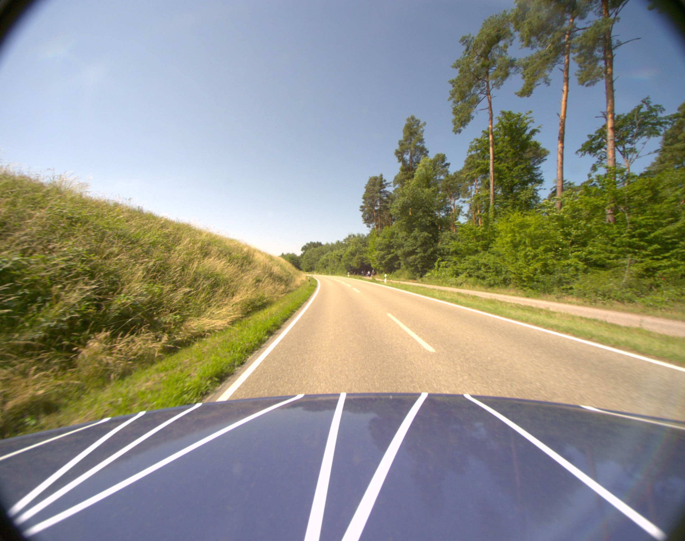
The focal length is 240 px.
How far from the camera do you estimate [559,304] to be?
12448 millimetres

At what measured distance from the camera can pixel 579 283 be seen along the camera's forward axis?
13489 mm

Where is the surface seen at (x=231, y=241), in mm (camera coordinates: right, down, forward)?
(-10541, -2969, 22665)

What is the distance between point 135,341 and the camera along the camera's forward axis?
5559 mm

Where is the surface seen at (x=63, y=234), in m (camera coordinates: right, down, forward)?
(-7.55, -1.04, 6.48)

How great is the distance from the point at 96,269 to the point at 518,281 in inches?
834

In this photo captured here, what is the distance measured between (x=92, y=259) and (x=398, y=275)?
1543 inches

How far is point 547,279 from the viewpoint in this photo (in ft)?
48.4

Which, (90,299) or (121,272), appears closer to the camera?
(90,299)

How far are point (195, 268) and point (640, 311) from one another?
18272 millimetres

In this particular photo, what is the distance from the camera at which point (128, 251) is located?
740 cm

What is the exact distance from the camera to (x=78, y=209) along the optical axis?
7623 mm

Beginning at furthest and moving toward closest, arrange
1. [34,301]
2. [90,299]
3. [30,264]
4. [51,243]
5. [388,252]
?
[388,252]
[51,243]
[90,299]
[30,264]
[34,301]

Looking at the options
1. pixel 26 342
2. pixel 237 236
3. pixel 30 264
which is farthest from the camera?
pixel 237 236

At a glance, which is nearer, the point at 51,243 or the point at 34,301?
the point at 34,301

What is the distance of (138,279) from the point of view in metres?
5.88

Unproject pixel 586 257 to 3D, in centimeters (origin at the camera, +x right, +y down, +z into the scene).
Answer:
(1544, -97, 1534)

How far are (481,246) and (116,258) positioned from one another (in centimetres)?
2628

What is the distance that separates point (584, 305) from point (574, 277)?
3521mm

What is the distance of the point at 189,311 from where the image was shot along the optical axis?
6.96m

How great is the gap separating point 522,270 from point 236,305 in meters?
17.2

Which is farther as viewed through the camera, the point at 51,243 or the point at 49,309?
the point at 51,243

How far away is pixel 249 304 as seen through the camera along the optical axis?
31.7ft
